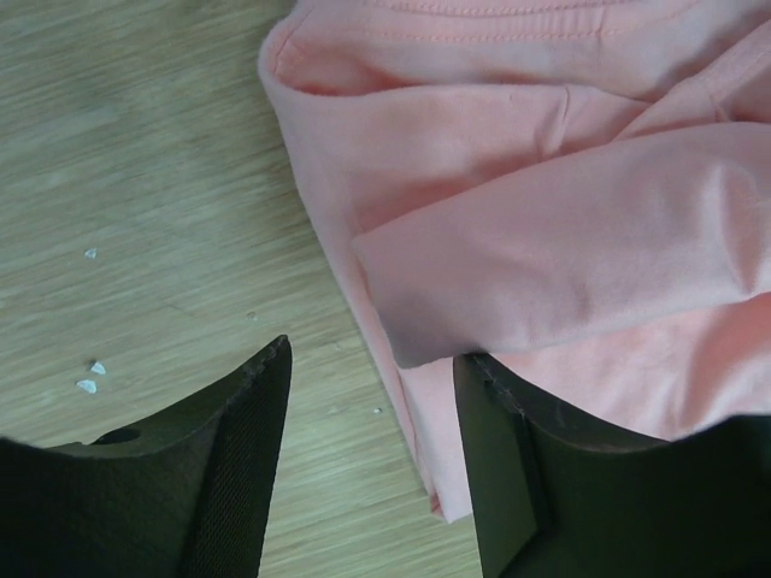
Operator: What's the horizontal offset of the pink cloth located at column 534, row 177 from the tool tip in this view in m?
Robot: 0.050 m right
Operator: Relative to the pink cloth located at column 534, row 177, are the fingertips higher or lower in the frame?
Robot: lower
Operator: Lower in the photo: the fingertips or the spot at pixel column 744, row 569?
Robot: the spot at pixel column 744, row 569
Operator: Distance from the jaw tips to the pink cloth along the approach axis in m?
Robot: ~0.041 m
